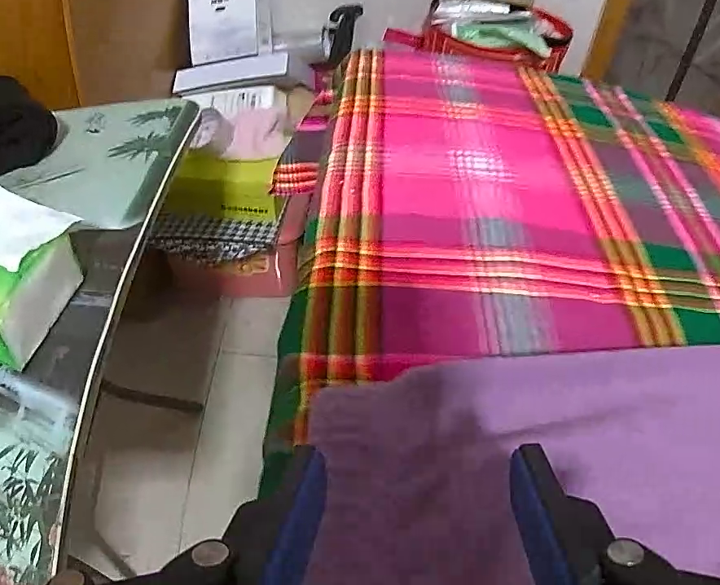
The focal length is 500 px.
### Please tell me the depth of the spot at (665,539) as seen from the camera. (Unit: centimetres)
around 12.9 centimetres

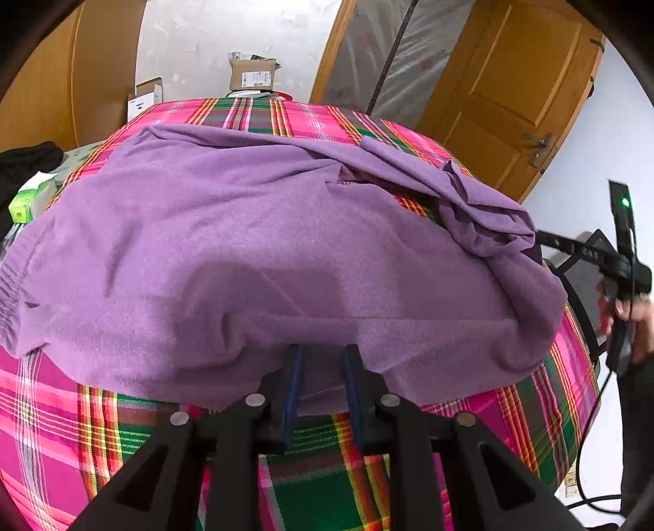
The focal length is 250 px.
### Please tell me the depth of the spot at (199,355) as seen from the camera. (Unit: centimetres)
around 10.7 centimetres

